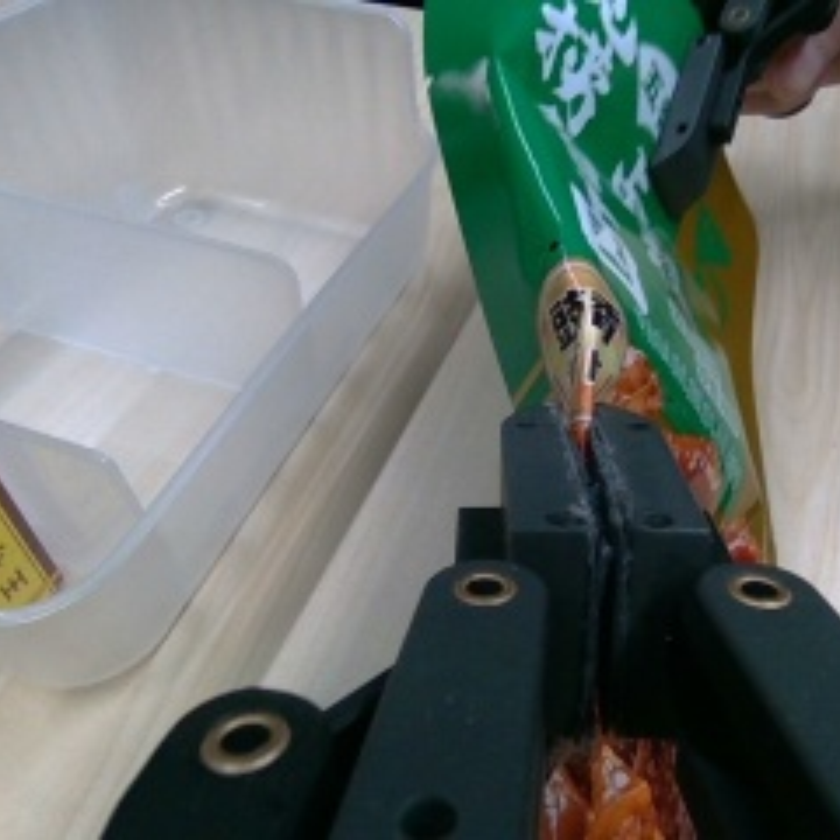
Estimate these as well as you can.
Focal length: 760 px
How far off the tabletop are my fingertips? 10.4 cm
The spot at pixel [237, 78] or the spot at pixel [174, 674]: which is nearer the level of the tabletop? The spot at pixel [174, 674]
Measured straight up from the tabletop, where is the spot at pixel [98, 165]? 2.5 cm
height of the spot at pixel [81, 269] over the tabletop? 4.0 cm
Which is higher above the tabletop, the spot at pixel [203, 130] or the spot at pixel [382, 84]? The spot at pixel [382, 84]
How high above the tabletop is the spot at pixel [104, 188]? 1.6 cm
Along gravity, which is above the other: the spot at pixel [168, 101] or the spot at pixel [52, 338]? The spot at pixel [168, 101]
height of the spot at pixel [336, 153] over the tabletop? 3.4 cm
